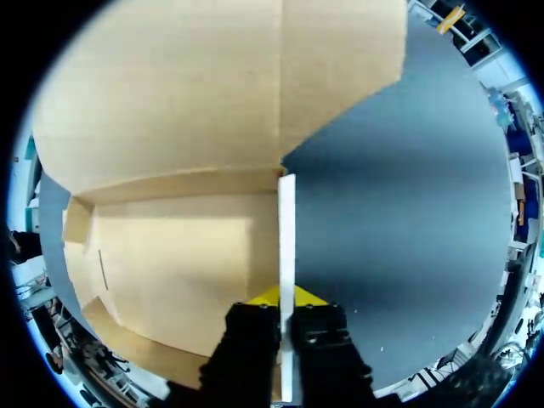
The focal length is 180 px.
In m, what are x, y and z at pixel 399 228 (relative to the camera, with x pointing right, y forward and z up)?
(0.085, 0.111, -0.007)

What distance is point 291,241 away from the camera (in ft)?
0.228

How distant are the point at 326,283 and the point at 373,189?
0.071m

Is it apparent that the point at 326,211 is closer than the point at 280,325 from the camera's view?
No

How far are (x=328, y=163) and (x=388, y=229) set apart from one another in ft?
0.203

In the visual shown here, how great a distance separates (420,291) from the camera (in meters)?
0.114

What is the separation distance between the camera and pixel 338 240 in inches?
4.35

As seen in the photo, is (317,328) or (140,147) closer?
(317,328)

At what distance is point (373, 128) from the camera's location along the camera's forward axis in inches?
4.24

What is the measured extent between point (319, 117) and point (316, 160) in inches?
1.27

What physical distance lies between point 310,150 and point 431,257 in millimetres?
136

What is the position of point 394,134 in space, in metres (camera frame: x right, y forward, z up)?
(0.086, 0.108, 0.065)

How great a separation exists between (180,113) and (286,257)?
0.133m

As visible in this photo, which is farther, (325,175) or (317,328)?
(325,175)

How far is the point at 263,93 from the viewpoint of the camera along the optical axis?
10.6 cm

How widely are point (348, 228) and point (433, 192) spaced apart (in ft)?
0.291

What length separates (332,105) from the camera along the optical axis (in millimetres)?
107

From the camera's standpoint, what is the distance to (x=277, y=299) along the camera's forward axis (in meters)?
0.086

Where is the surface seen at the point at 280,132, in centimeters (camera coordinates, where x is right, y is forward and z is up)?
(-0.2, 10.7, 5.6)

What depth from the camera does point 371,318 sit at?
11.4 centimetres

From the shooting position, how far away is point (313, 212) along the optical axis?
0.110 metres
